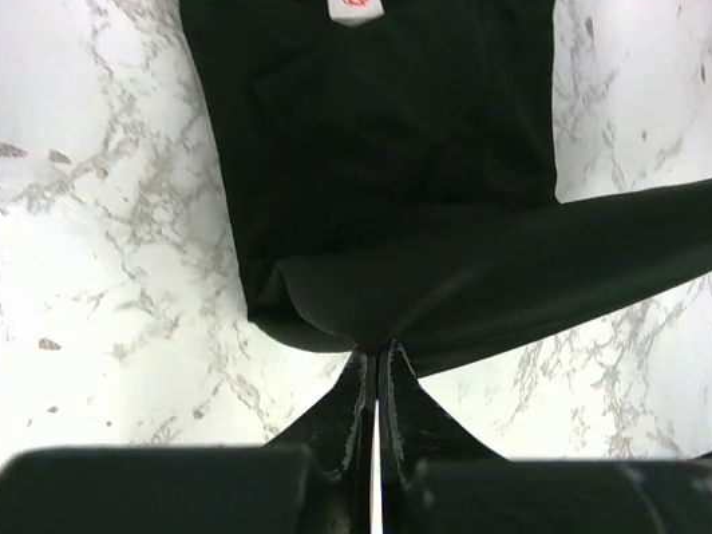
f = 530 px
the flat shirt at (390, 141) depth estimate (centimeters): 31
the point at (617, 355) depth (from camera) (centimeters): 42
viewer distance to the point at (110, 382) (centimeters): 28
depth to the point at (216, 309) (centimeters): 29
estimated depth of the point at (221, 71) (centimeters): 27
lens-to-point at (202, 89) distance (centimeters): 27
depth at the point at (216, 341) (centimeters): 29
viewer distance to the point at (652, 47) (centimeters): 39
